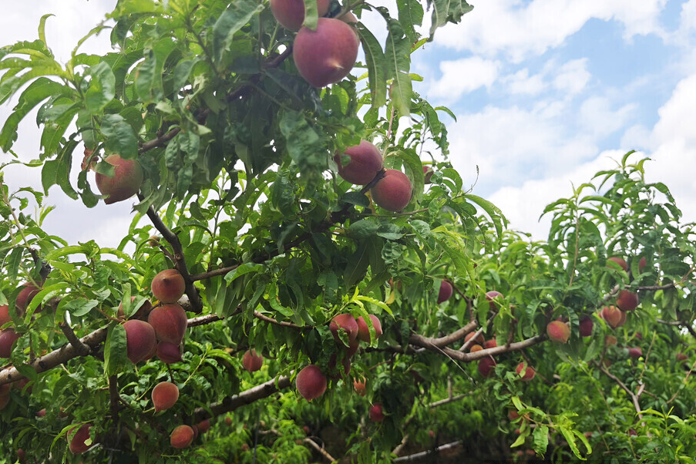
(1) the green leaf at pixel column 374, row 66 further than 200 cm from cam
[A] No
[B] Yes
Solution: [A] No
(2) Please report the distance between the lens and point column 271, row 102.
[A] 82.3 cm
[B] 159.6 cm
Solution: [A] 82.3 cm
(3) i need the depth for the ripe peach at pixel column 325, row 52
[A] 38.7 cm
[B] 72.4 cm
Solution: [B] 72.4 cm
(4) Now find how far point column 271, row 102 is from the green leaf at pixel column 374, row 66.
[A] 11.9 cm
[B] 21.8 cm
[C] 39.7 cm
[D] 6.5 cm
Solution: [A] 11.9 cm
